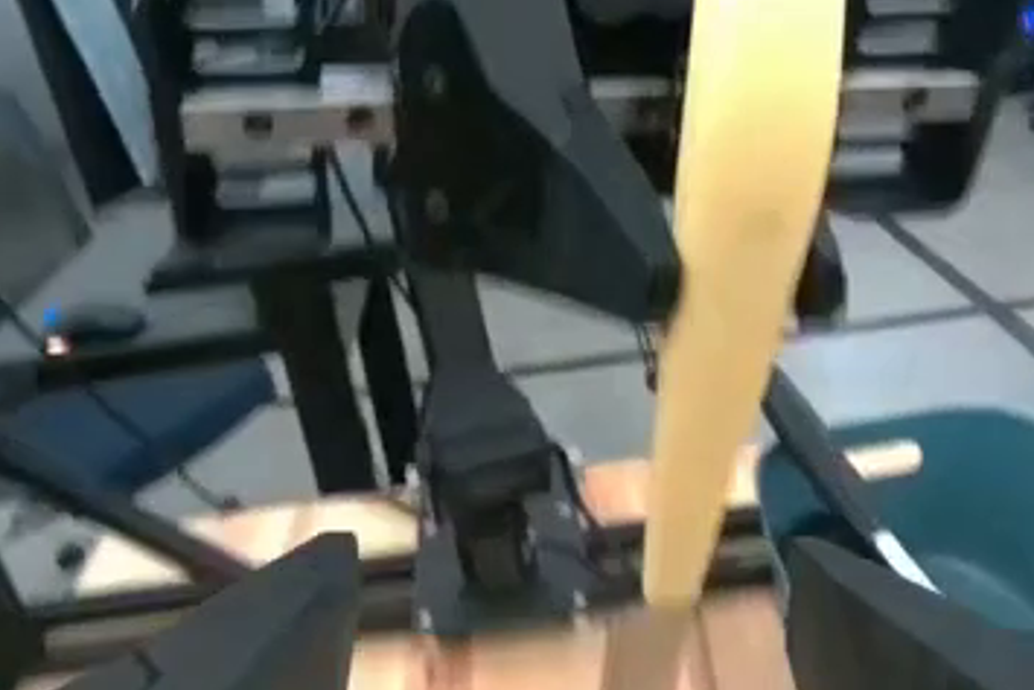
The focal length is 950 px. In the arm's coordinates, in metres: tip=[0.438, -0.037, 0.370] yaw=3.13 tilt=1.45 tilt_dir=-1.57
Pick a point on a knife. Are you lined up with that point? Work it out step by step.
Knife: pixel (738, 234)
Spot straight below the gripper: below the picture
Gap right in the picture ≈ 0.027 m
Gap up in the picture ≈ 0.035 m
Picture right, in the arm's axes = (cos(yaw), sin(yaw)) = (cos(3.13), sin(3.13)) = (-1.000, 0.012)
Picture up, in the arm's axes = (-sin(yaw), cos(yaw)) = (-0.012, -1.000)
Move = gap right × picture right + gap up × picture up = 0.027 × (-1.000, 0.012) + 0.035 × (-0.012, -1.000) = (-0.027, -0.035) m
New position = tip + move = (0.438, -0.037) + (-0.027, -0.035) = (0.411, -0.072) m
Length of the move = √((-0.027)² + (-0.035)²) = 0.044 m
Lined up (within 0.02 m)? 0.044 ≥ 0.02, so no
